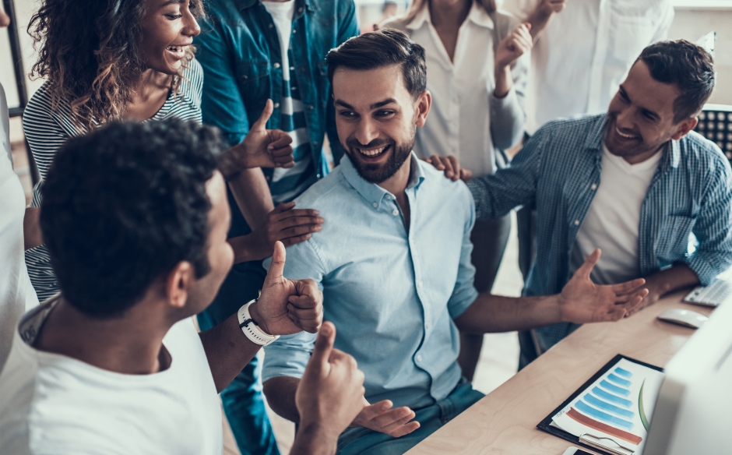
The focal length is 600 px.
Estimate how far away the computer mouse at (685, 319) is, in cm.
150.9
